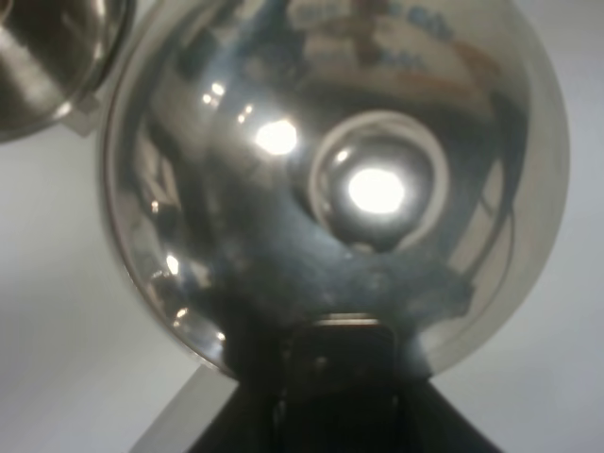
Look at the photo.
The depth of the surface at 28,290 is 10.1 inches.
The camera is separated from the surface at 49,399 by 12.2 inches.
From the lens, the surface at 35,377 is about 11.5 inches away.
The real-world distance between the surface at 28,290 and the surface at 61,273 is approximately 0.6 inches.
The depth at the surface at 82,246 is 10.2 inches.
The surface at 61,273 sits 10.3 inches from the camera.
